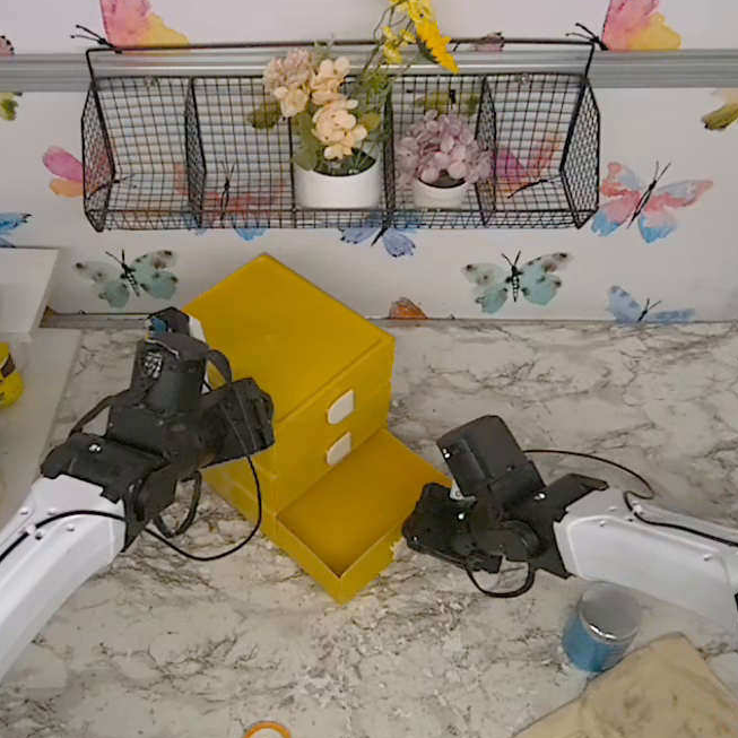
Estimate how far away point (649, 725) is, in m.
0.869
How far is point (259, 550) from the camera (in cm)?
100.3
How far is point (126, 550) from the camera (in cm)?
61.1
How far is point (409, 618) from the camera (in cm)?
95.2
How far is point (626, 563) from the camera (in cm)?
61.2
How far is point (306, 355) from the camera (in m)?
0.899
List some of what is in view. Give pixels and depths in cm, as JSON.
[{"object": "yellow toy figure", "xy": [2, 380], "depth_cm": 108.1}]
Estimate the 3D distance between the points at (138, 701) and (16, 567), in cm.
43.5
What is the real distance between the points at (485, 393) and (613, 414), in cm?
17.0
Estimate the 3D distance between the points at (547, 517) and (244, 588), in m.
0.417
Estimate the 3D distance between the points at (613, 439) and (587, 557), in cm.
50.1
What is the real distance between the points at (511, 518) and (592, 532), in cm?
8.2
